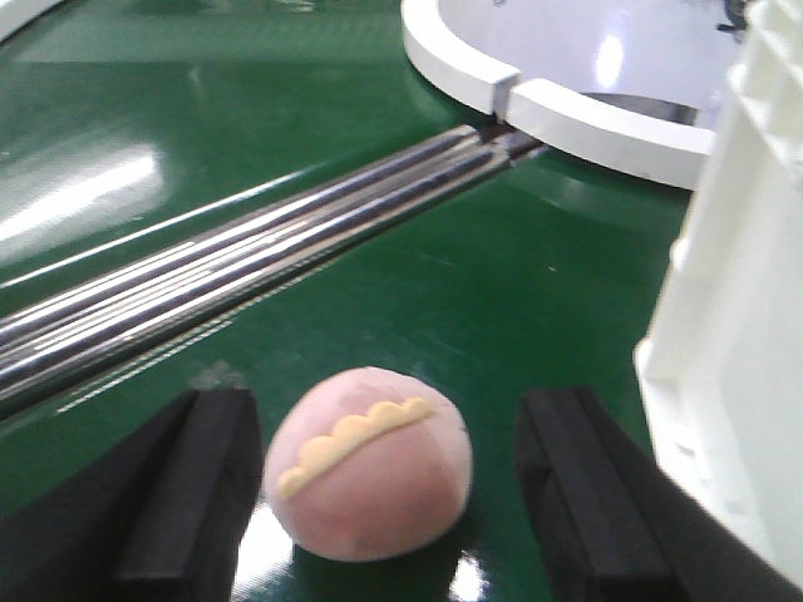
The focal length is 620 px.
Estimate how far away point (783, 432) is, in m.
0.23
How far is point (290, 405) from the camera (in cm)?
35.1
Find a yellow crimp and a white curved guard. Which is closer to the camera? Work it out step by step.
Yellow crimp: pixel (350, 437), depth ≈ 24.4 cm
White curved guard: pixel (590, 107), depth ≈ 50.8 cm
Comparison: 24.4 < 50.8
Closer to the camera: yellow crimp
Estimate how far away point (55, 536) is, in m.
0.07
